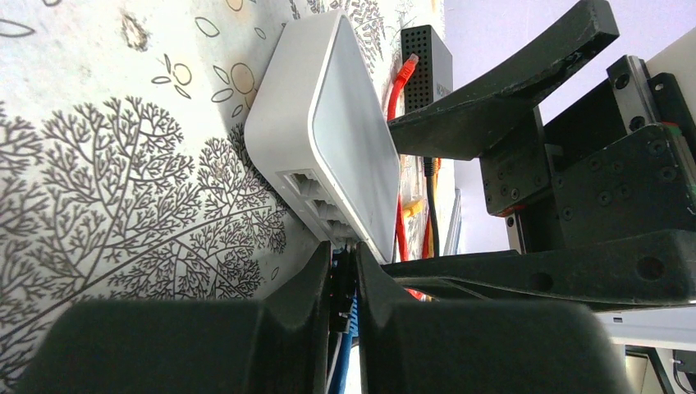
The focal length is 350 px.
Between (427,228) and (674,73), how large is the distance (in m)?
0.273

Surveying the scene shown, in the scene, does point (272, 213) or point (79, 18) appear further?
point (272, 213)

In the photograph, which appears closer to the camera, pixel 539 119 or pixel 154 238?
pixel 154 238

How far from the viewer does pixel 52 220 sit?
0.063 m

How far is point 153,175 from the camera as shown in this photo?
0.082 m

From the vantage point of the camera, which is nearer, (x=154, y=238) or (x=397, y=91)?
(x=154, y=238)

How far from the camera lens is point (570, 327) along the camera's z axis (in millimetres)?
33

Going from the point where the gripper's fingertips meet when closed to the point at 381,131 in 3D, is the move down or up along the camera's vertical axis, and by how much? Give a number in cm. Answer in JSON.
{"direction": "up", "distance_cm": 5.1}

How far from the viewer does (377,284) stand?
0.095 metres

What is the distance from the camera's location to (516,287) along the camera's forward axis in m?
0.135

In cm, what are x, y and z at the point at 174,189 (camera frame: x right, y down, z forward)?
(-4.4, -0.3, 8.8)

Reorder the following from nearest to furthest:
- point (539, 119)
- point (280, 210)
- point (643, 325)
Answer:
point (280, 210) < point (539, 119) < point (643, 325)

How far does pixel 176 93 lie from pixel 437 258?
117 millimetres

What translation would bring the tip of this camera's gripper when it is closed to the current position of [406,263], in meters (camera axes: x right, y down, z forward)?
(0.028, 0.009, 0.010)

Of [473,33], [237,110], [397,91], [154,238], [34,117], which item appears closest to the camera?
[34,117]

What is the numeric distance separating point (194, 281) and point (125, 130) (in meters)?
0.041

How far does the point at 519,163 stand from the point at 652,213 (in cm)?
7.2

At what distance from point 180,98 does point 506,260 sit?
12.7 centimetres

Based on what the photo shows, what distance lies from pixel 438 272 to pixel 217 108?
107 mm

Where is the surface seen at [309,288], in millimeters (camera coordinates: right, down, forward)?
(-10, 23, 92)

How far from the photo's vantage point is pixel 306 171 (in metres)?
0.109

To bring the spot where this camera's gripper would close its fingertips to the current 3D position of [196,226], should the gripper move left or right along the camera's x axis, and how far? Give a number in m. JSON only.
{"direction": "left", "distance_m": 0.039}

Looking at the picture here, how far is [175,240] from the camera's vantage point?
8.8 cm

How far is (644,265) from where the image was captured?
10.8 centimetres

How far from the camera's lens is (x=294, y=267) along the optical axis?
0.140 meters

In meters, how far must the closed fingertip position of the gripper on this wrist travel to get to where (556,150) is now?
0.116

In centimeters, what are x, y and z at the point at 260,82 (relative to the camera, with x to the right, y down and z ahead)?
(-3.1, -4.1, 12.1)
